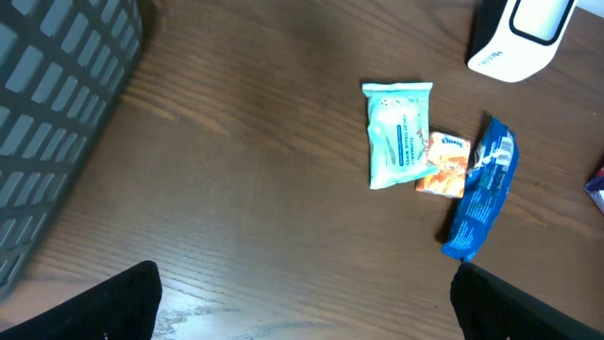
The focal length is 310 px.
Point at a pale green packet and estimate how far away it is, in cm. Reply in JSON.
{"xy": [397, 108], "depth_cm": 36.8}
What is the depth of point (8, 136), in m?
0.18
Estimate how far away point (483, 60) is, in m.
0.40
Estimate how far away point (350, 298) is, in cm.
36.5
